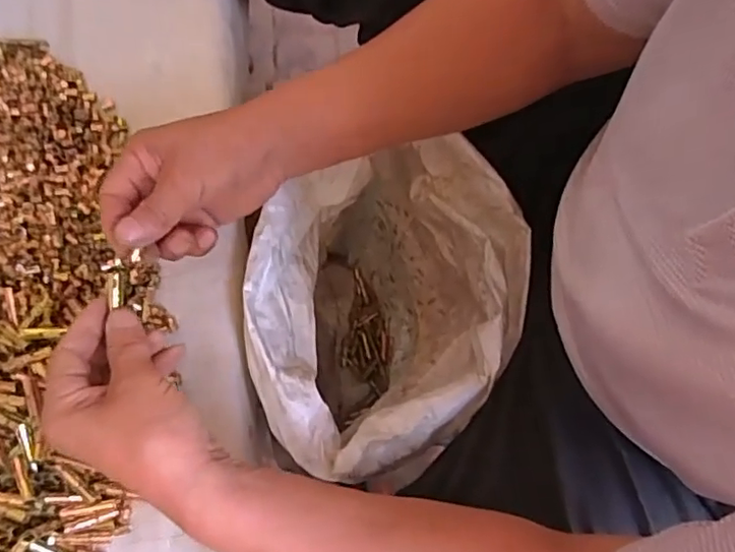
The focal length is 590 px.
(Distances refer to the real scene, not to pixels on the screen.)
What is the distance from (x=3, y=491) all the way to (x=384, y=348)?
21.01 inches

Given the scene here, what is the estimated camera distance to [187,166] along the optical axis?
1.315 feet

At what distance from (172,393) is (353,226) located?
21.83 inches

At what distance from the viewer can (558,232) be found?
18.21 inches

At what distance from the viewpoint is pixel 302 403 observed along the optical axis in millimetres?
448

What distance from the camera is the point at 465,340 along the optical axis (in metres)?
0.615

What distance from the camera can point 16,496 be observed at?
1.390ft

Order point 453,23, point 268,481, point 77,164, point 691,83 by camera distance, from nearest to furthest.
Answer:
point 691,83
point 268,481
point 453,23
point 77,164

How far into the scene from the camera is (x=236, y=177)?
1.349ft

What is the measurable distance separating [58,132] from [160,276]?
162 millimetres

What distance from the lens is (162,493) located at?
0.322 metres

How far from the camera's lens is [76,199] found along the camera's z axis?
1.655 ft

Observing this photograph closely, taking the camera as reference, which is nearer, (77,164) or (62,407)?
(62,407)

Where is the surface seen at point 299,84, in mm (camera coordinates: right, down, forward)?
(-47, -131, 420)

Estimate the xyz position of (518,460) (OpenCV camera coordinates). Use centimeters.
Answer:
(12.2, 14.9, 46.4)

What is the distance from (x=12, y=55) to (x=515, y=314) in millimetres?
519

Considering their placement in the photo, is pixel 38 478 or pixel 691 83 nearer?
pixel 691 83

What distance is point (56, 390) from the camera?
1.105 feet

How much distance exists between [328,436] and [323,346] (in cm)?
42.7

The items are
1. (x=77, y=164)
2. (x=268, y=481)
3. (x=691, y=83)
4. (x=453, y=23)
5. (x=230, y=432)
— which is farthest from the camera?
(x=77, y=164)

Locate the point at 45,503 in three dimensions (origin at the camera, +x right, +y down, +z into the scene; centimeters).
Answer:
(-24.3, 17.2, 42.9)

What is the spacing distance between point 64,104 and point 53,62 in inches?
1.90

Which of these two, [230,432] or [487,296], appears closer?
[230,432]
